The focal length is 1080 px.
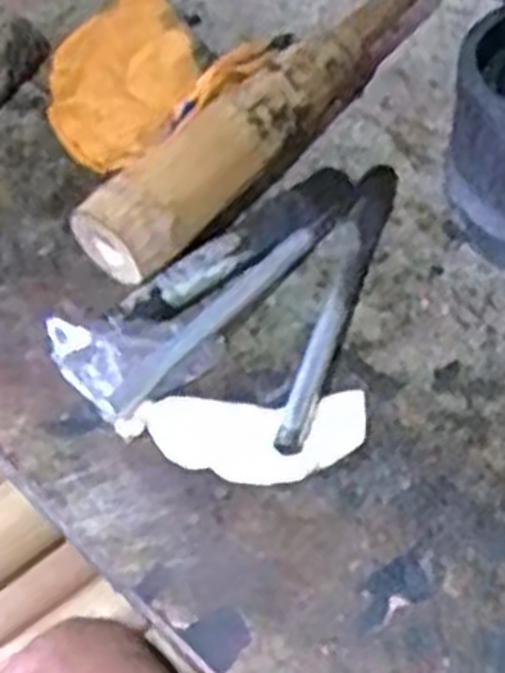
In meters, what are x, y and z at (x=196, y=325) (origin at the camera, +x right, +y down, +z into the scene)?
(-0.027, -0.005, 0.544)

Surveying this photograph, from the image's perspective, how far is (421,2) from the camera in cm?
68.1

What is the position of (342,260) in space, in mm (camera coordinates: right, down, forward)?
(48, -40, 573)

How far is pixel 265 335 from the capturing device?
21.79 inches

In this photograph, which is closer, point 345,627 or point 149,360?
point 345,627

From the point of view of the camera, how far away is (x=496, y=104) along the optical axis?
0.51m

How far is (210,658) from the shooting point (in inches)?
18.03

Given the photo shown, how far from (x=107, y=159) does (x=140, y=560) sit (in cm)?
25.2

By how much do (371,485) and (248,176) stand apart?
0.629 feet

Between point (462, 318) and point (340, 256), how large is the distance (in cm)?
7.4

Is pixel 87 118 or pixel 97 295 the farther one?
pixel 87 118

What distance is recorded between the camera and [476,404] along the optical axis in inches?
20.39

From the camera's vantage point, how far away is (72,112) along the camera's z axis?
0.66 meters

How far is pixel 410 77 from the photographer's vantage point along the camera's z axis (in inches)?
25.76

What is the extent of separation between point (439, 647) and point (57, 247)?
30.6 cm

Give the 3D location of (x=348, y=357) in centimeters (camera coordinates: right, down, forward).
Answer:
(4.8, 1.0, 53.7)

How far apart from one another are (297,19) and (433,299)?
0.24 metres

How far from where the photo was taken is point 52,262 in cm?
59.8

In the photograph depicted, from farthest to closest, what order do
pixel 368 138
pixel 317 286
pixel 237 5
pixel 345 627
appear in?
pixel 237 5
pixel 368 138
pixel 317 286
pixel 345 627

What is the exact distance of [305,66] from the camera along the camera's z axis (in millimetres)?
612

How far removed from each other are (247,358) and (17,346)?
4.62 inches

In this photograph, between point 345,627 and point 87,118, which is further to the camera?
point 87,118

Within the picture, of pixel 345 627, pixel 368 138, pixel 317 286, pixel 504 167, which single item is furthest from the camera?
pixel 368 138
